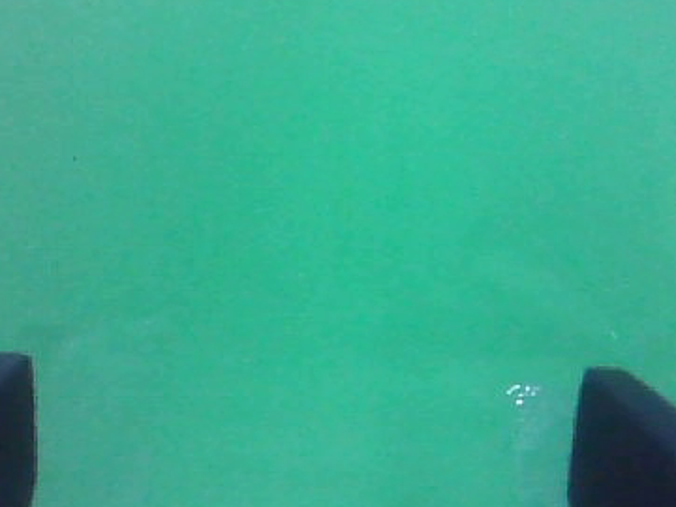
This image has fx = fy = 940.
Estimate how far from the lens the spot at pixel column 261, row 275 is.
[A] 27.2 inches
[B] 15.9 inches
[B]
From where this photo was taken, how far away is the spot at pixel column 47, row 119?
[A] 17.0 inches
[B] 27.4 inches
[A]
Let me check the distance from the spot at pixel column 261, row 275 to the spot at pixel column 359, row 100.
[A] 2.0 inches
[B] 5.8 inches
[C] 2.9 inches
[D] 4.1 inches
[D]
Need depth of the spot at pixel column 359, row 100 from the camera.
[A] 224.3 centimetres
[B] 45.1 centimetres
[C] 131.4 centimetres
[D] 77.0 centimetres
[B]
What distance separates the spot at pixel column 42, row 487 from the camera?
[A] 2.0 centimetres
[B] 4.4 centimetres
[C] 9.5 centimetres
[C]
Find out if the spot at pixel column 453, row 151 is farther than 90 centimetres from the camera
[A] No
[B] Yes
[A]
